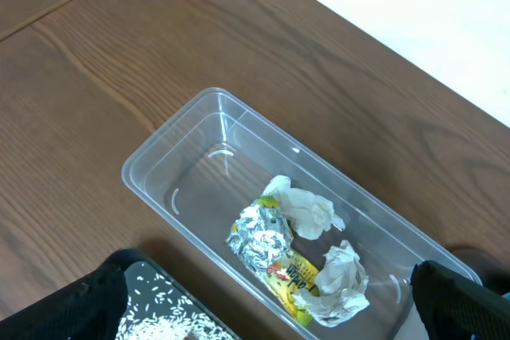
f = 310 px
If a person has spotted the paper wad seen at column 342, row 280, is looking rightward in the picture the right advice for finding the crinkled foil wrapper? no
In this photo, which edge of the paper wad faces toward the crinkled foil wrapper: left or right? left
